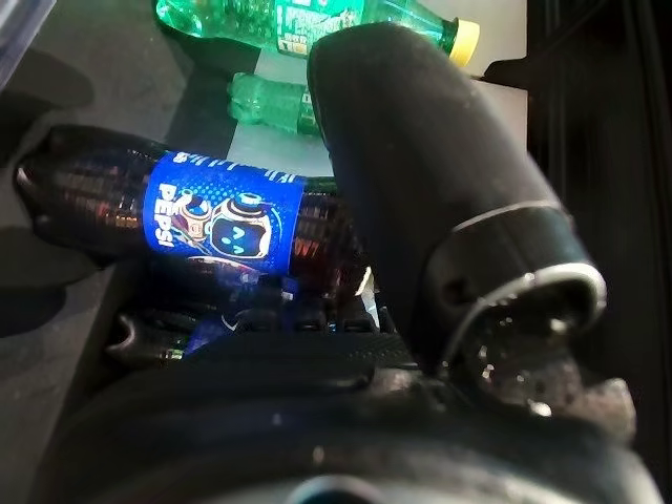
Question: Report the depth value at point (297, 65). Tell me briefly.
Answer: The z-distance from the camera to point (297, 65) is 37.5 centimeters.

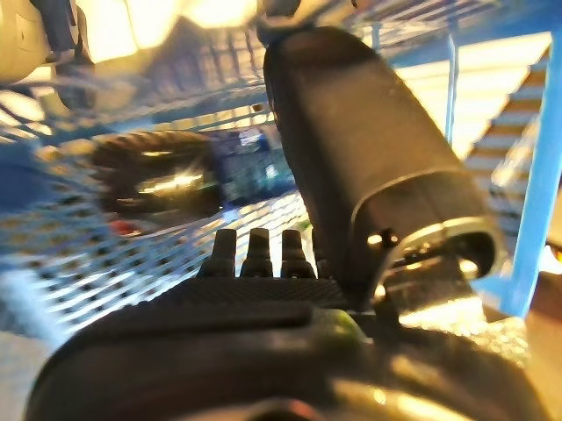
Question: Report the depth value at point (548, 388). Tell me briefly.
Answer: The z-distance from the camera to point (548, 388) is 86.9 centimeters.

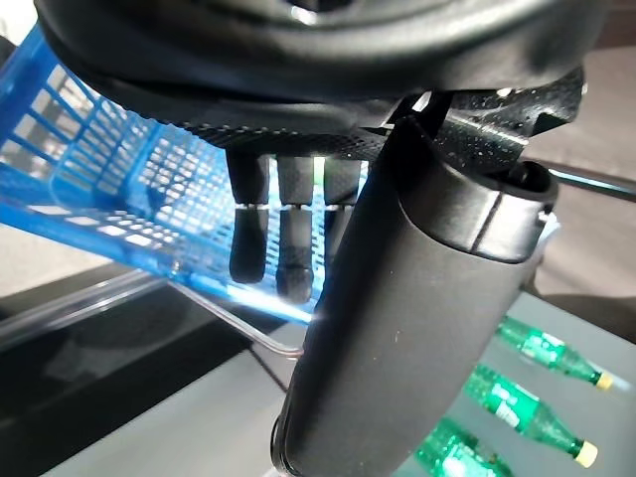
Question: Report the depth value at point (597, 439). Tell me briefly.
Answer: The z-distance from the camera to point (597, 439) is 66.0 centimeters.

